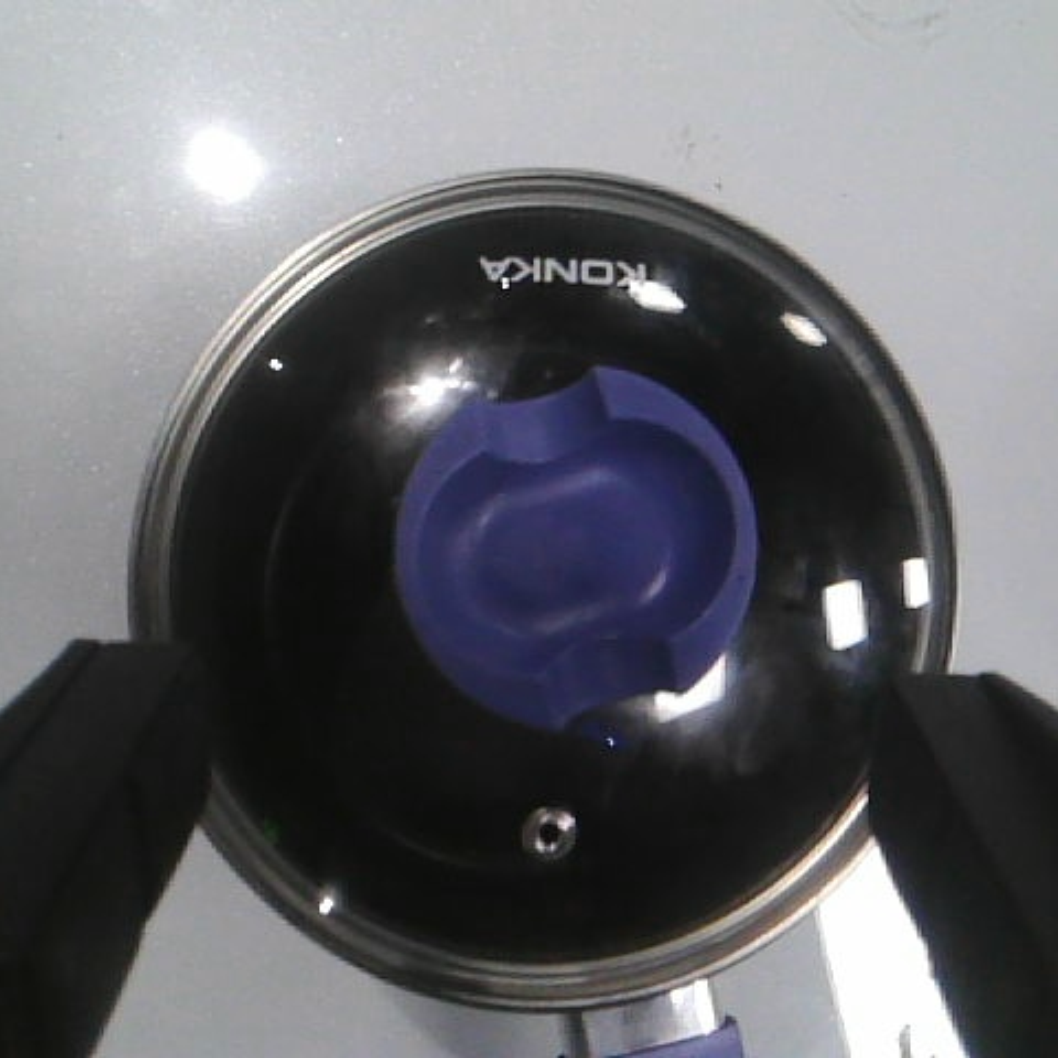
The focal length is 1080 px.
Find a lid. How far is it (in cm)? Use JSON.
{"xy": [543, 519], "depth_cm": 18.6}
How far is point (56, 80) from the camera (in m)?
0.332
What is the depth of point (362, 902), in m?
0.217
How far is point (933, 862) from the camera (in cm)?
9.0
